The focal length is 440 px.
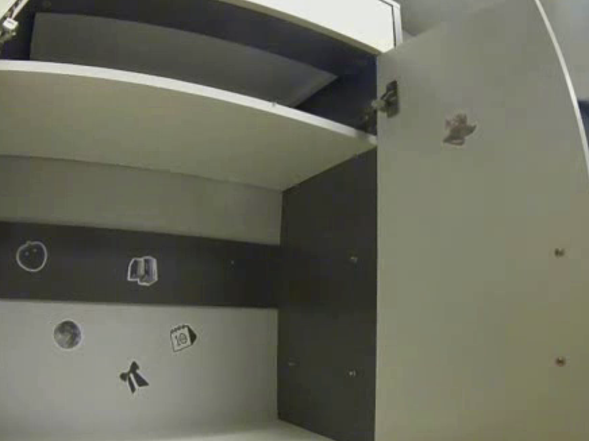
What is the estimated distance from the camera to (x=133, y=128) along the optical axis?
0.519 m

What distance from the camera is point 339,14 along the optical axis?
55.1 centimetres

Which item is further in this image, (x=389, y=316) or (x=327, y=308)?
(x=327, y=308)

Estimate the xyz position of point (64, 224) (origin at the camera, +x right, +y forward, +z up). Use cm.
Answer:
(-33.5, 57.0, 1.2)

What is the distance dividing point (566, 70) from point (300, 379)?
576 millimetres

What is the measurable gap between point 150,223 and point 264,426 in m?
0.397

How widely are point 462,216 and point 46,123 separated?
1.641 ft

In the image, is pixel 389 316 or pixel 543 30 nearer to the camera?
pixel 543 30

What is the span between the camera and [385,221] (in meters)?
0.493

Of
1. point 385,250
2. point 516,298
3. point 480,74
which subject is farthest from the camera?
point 385,250

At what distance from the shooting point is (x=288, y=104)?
77.5cm

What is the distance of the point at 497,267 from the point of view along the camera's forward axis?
1.142 ft

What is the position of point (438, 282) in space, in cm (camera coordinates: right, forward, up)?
(14.2, 40.5, -6.7)

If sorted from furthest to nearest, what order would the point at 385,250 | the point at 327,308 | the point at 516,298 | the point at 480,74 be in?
the point at 327,308 > the point at 385,250 > the point at 480,74 > the point at 516,298

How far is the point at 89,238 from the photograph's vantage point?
23.02 inches

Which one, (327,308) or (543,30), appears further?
(327,308)

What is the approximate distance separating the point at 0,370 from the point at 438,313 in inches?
22.52

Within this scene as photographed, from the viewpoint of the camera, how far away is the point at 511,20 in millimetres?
383

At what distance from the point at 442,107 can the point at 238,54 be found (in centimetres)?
33.4

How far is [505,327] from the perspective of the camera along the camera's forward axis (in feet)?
1.071

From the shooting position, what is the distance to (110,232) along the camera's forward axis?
60.2cm

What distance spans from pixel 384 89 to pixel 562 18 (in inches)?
61.57

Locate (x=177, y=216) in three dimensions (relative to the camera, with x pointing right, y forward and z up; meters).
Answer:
(-0.182, 0.661, 0.013)
